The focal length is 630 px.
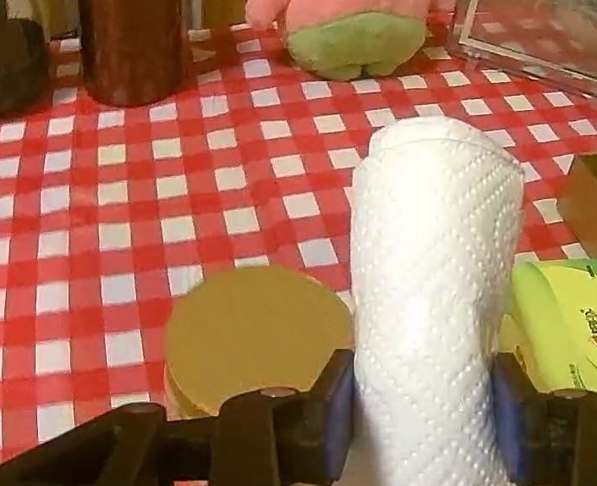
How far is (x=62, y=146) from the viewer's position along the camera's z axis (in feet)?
1.951

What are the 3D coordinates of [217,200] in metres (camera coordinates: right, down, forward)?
(-0.072, -0.037, 0.555)

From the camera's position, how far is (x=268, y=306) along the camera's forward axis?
30.6 centimetres

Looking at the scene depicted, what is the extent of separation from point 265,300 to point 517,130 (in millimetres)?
429

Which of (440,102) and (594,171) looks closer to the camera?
(594,171)

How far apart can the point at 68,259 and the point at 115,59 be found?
223mm

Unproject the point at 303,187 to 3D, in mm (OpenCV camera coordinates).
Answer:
(4, -49, 562)

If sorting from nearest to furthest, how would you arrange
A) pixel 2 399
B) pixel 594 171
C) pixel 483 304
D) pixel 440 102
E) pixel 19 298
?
1. pixel 483 304
2. pixel 2 399
3. pixel 19 298
4. pixel 594 171
5. pixel 440 102

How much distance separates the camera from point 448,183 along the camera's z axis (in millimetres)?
148

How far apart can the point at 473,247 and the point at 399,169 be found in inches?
1.06

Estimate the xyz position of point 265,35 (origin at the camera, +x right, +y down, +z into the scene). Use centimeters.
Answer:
(-4.6, -24.7, 73.6)

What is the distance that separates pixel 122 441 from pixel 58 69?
69.3 centimetres

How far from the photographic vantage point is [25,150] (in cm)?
58.8

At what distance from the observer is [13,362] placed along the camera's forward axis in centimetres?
42.7

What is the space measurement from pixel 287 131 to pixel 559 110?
309 millimetres

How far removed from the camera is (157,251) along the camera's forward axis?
0.512m

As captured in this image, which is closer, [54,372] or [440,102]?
[54,372]

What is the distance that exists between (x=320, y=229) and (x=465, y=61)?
331 mm

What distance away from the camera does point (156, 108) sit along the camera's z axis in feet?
2.111

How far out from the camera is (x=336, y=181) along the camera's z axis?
570 millimetres

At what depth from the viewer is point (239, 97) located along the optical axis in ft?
2.140

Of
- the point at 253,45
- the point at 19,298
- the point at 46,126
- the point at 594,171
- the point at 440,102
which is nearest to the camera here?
the point at 19,298

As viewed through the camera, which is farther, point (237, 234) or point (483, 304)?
point (237, 234)
